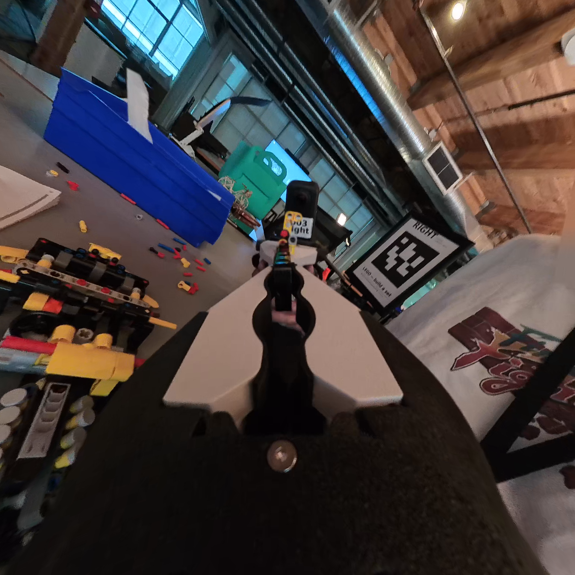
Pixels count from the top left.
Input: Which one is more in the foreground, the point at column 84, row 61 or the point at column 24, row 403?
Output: The point at column 24, row 403
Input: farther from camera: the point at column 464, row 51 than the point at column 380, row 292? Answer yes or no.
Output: Yes
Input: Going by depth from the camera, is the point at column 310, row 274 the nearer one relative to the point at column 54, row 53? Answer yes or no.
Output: Yes
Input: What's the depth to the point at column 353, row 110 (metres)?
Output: Around 4.73 m
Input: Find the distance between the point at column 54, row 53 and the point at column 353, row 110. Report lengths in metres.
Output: Around 4.51 m
